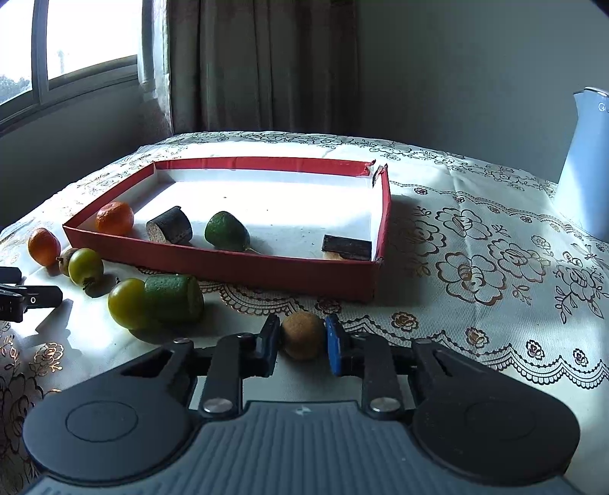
Need depth of the point at (534, 221) from the camera.
Options: 21.1 inches | 39.5 inches | 74.0 inches | 11.2 inches
11.2 inches
How do the point at (223, 328) and the point at (227, 61) compare, which is closer to the camera?
Options: the point at (227, 61) | the point at (223, 328)
the point at (223, 328)
Give me the range from the camera to the point at (345, 284).
Options: 7.1 inches | 13.3 inches
7.1 inches
Could you estimate how far the point at (99, 166) is from the camera?
Options: 29.0 inches | 48.4 inches
29.0 inches
